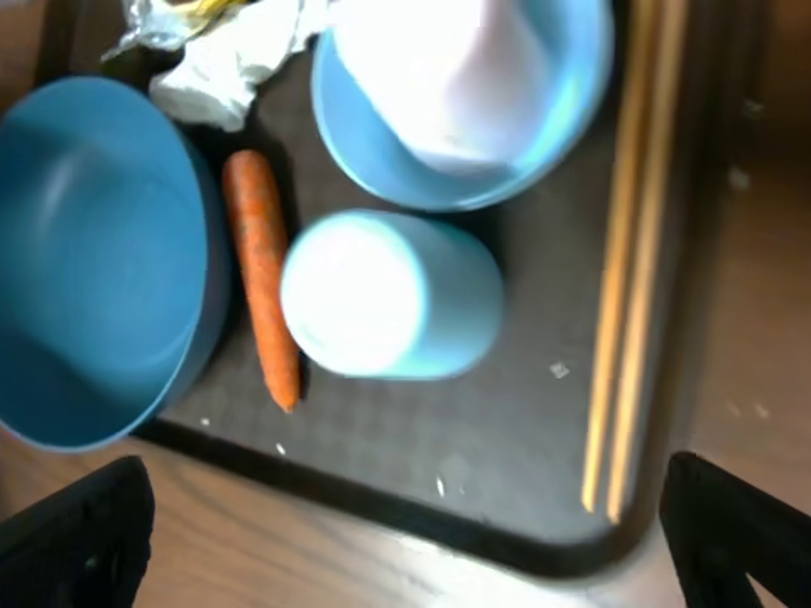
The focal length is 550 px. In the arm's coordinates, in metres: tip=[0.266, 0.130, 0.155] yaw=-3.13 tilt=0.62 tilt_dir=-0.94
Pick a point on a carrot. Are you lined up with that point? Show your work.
Carrot: pixel (250, 188)
Where the gripper would land if it went straight down: (534, 402)
Gap right in the picture ≈ -0.136 m
Gap up in the picture ≈ 0.103 m
Picture right, in the arm's axes = (cos(yaw), sin(yaw)) = (cos(-3.13), sin(-3.13)) = (-1.000, -0.012)
Picture up, in the arm's axes = (-sin(yaw), cos(yaw)) = (0.012, -1.000)
Move = gap right * picture right + gap up * picture up = -0.136 * (-1.000, -0.012) + 0.103 * (0.012, -1.000) = (0.137, -0.101) m
New position = tip + move = (0.266, 0.130) + (0.137, -0.101) = (0.403, 0.029) m
Length of the move = sqrt(0.137^2 + (-0.101)^2) = 0.170 m
Lined up (within 0.02 m)? 0.170 >= 0.02, so no
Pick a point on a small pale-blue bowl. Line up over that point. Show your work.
Small pale-blue bowl: pixel (355, 144)
Where the gripper would land if it went straight down: (534, 402)
Gap right in the picture ≈ -0.071 m
Gap up in the picture ≈ 0.114 m
Picture right, in the arm's axes = (cos(yaw), sin(yaw)) = (cos(-3.13), sin(-3.13)) = (-1.000, -0.012)
Picture up, in the arm's axes = (-sin(yaw), cos(yaw)) = (0.012, -1.000)
Move = gap right * picture right + gap up * picture up = -0.071 * (-1.000, -0.012) + 0.114 * (0.012, -1.000) = (0.072, -0.113) m
New position = tip + move = (0.266, 0.130) + (0.072, -0.113) = (0.338, 0.017) m
Length of the move = sqrt(0.072^2 + (-0.113)^2) = 0.134 m
Lined up before moving (within 0.02 m)? 0.134 >= 0.02, so no
